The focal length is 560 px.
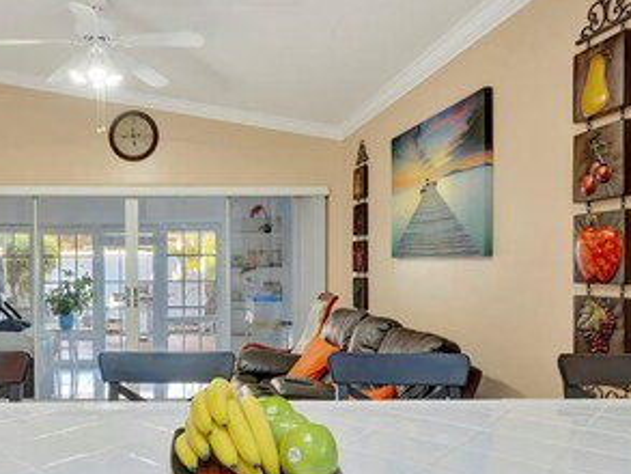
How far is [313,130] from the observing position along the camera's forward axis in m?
5.16

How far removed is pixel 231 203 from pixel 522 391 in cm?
293

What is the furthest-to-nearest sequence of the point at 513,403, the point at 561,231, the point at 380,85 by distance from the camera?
the point at 380,85
the point at 561,231
the point at 513,403

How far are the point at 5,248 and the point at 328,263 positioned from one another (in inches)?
113

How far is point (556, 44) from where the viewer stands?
8.75 ft

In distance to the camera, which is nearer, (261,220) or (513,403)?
(513,403)

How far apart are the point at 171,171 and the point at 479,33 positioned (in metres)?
2.61

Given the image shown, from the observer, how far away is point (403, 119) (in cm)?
406

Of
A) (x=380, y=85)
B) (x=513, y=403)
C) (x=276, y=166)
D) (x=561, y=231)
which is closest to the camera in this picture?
(x=513, y=403)

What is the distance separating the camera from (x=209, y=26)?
3.40 metres

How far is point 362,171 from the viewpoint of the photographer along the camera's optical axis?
15.5 feet

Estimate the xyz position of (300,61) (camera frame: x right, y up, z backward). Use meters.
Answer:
(-0.15, 1.15, -3.86)

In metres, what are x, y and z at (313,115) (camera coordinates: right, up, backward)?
(-0.08, 1.02, -4.95)

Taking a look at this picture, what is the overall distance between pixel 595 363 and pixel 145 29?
117 inches

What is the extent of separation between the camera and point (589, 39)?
2.48m

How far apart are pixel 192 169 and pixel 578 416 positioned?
3960mm

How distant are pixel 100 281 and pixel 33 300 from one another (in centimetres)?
61

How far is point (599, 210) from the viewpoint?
2377 millimetres

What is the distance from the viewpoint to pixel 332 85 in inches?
167

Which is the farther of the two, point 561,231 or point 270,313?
point 270,313

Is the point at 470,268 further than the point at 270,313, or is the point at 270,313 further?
the point at 270,313

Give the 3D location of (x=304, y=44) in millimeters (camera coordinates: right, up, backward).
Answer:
(-111, 1172, -3596)

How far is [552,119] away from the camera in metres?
2.67
